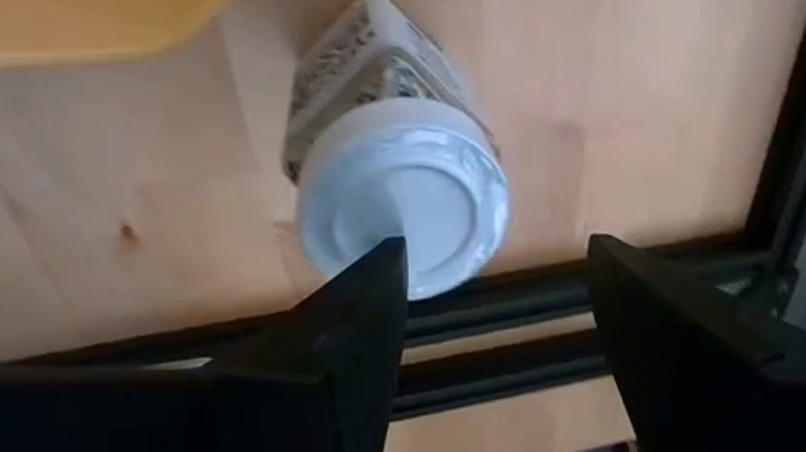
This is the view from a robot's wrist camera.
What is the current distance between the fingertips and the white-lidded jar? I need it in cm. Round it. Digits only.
3
